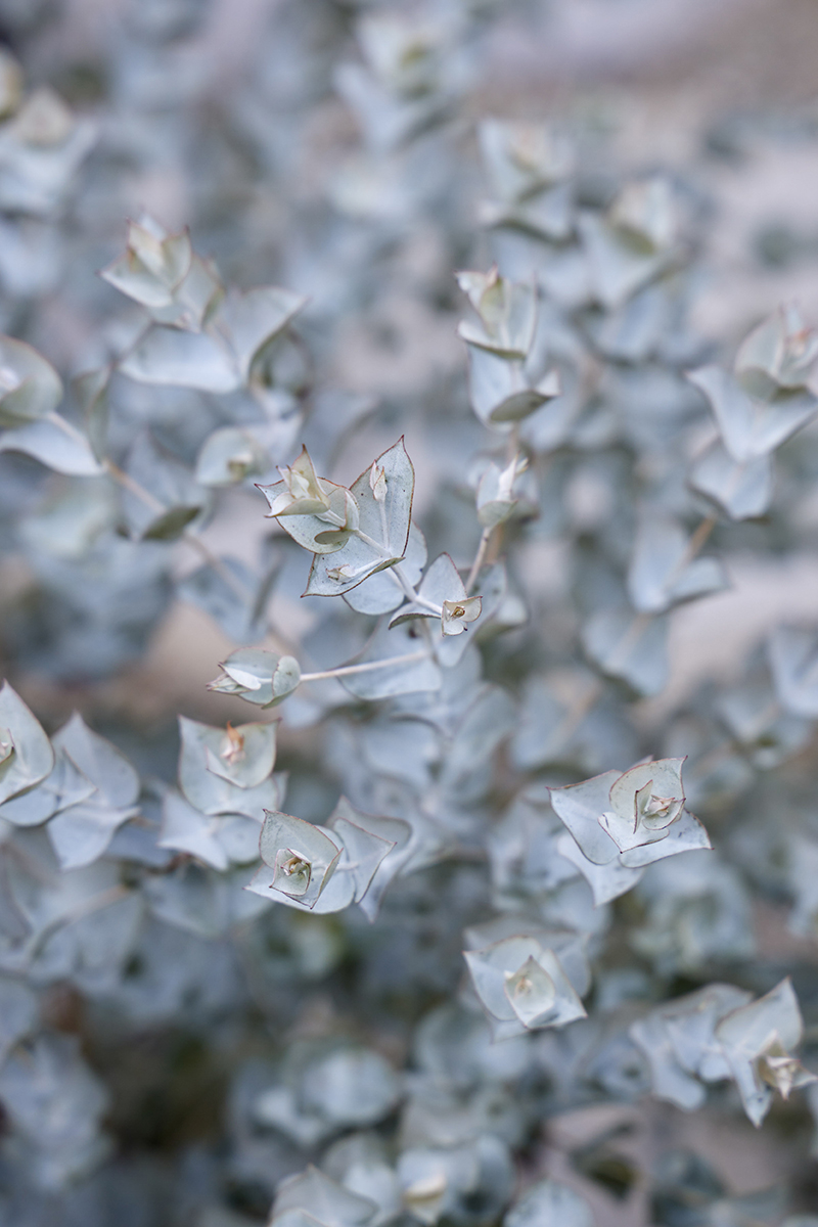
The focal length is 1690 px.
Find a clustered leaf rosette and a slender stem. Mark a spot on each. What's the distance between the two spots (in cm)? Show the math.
Clustered leaf rosette: at (504, 350), depth ≈ 54.9 cm
Slender stem: at (364, 667), depth ≈ 52.8 cm
Gap in the image plane ≈ 11.2 cm
Depth gap = 54.9 - 52.8 = 2.1 cm
Straight-line distance = √(gap in the image plane² + depth gap²) = √(11.2² + 2.1²) = 11.4 cm
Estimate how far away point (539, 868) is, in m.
0.580
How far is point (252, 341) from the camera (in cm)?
58.1
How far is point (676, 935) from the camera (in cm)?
64.6
